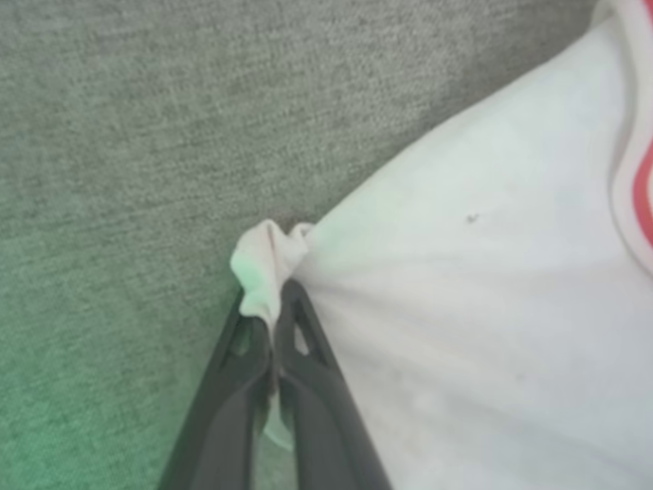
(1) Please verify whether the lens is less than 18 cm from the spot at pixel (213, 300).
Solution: yes
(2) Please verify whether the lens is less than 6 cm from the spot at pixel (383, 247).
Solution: no
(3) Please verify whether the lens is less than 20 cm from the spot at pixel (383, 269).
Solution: yes
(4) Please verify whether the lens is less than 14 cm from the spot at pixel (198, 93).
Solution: yes
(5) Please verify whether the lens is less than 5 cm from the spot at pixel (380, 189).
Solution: no
